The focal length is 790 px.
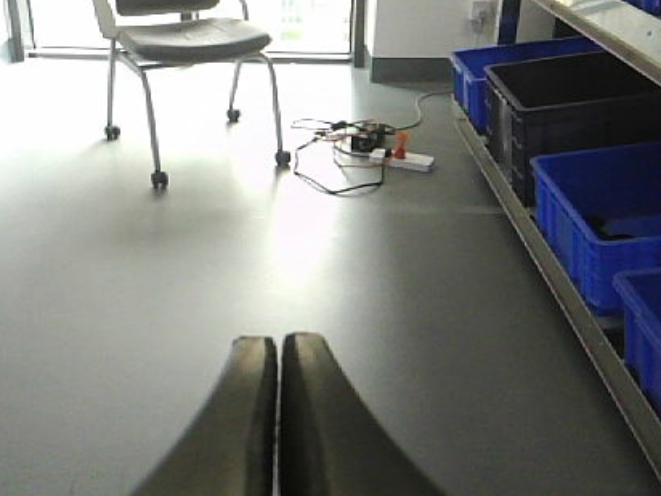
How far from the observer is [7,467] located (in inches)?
56.38

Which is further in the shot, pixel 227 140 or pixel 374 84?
pixel 374 84

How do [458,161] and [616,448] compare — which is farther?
[458,161]

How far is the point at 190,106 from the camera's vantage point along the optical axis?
126.78 inches

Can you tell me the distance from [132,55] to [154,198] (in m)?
0.509

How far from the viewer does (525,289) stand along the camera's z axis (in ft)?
6.529

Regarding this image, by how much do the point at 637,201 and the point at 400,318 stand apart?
58.3cm

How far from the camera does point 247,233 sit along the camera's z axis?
2242 mm

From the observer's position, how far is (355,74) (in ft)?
11.869

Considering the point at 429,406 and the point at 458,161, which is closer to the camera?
the point at 429,406

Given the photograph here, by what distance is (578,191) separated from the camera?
1.787m

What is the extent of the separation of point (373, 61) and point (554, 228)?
2049mm

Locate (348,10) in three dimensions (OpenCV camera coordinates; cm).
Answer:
(9.0, -114.9, 378.3)

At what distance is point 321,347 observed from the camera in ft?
0.361

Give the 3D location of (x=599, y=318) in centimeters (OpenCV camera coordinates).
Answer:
(47.7, 12.4, 147.0)

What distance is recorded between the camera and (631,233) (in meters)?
1.762

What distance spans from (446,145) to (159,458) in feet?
5.655

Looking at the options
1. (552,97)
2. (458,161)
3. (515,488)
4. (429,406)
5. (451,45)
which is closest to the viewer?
(515,488)

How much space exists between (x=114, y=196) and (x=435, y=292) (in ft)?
3.542

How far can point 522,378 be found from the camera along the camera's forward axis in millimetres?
1685

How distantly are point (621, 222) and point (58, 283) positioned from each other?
53.09 inches

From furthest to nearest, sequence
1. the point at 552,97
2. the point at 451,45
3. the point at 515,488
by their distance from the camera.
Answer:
the point at 451,45, the point at 552,97, the point at 515,488

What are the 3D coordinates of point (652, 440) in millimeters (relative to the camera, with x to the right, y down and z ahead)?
(481, 287, 1260)
